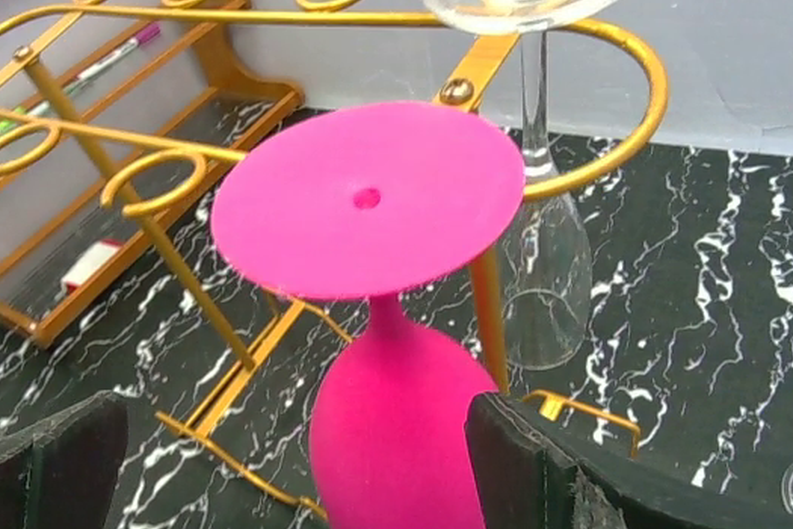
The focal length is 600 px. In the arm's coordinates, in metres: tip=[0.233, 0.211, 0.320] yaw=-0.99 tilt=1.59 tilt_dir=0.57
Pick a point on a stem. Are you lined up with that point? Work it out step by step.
Stem: pixel (538, 163)
Where the gripper would land, going straight down: (366, 520)
Gap right in the image ≈ 0.088 m
Gap up in the image ≈ 0.122 m
Image right, in the arm's axes = (cos(yaw), sin(yaw)) = (cos(-0.99), sin(-0.99)) = (0.549, -0.836)
Image up, in the arm's axes = (-sin(yaw), cos(yaw)) = (0.836, 0.549)
Move = gap right · image right + gap up · image up = 0.088 · (0.549, -0.836) + 0.122 · (0.836, 0.549) = (0.150, -0.007) m
New position = tip + move = (0.233, 0.211) + (0.150, -0.007) = (0.383, 0.204) m
Length of the move = √(0.150² + (-0.007)²) = 0.150 m
Lined up (within 0.02 m)? 0.150 ≥ 0.02, so no
